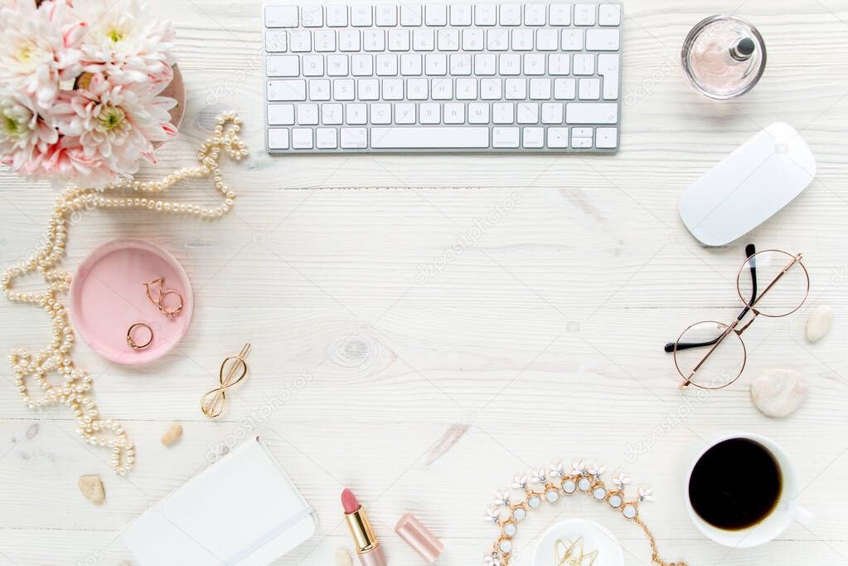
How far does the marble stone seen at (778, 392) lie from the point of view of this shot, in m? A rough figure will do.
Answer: 0.63 metres.
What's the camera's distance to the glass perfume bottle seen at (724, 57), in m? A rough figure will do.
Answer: 0.62 metres.
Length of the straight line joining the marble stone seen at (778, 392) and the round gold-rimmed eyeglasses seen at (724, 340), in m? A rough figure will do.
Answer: 0.06 metres.
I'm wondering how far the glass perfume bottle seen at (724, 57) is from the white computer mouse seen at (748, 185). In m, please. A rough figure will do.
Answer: 0.10 metres.
